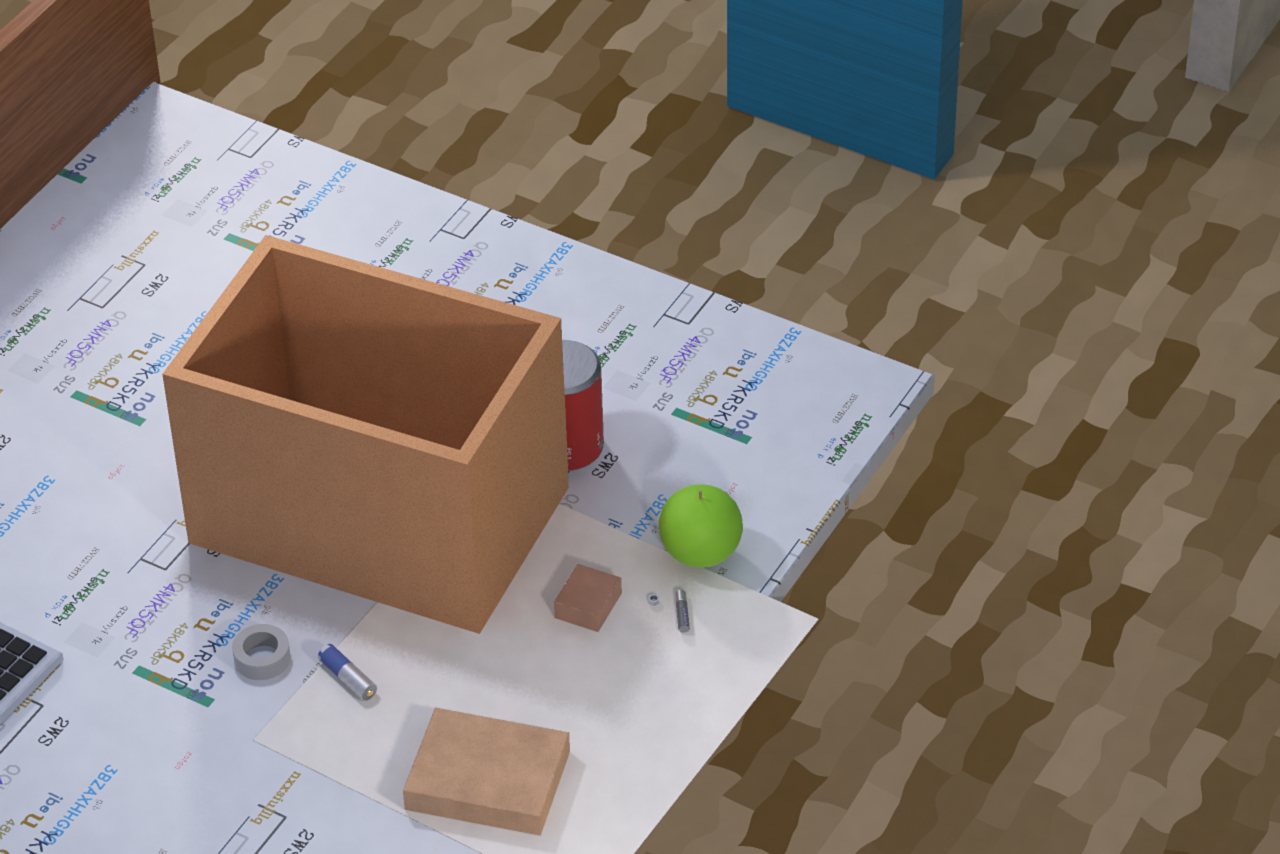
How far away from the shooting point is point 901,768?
4.054 m

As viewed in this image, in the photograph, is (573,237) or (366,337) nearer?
(366,337)

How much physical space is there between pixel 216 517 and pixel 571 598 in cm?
33.9

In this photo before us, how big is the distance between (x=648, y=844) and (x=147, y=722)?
3.036ft

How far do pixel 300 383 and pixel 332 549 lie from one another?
8.91 inches

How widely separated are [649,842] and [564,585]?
78.1 cm

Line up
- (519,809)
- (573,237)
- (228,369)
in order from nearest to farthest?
(519,809) → (228,369) → (573,237)

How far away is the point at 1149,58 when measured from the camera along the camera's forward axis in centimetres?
493.9

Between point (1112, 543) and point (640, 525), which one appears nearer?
point (640, 525)

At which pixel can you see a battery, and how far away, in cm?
(682, 611), 326.7 cm

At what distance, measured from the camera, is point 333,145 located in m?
4.838

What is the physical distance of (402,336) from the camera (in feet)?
10.904

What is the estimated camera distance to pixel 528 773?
3.113 m

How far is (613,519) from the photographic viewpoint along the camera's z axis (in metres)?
3.366

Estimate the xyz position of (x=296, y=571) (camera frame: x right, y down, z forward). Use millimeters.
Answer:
(-317, 133, 3314)

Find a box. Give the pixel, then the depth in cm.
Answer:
(487, 771), 311.5 cm

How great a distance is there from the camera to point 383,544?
3.234 meters

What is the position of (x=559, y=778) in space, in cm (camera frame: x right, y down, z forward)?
(-7.0, 30.7, 313.7)

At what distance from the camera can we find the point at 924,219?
471.2 centimetres
